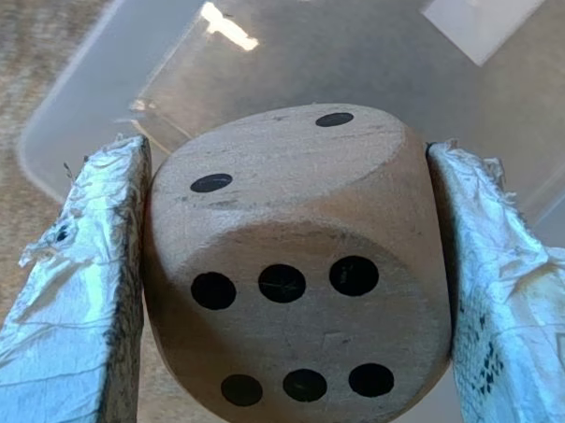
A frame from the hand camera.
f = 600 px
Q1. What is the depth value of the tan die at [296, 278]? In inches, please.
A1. 4.0in.

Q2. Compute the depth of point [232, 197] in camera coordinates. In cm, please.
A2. 10.3cm.

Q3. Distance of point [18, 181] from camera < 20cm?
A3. No.

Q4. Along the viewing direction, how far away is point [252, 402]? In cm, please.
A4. 11.8cm.

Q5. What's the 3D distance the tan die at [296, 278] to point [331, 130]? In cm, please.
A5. 3.5cm.

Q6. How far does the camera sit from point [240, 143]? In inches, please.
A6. 4.8in.

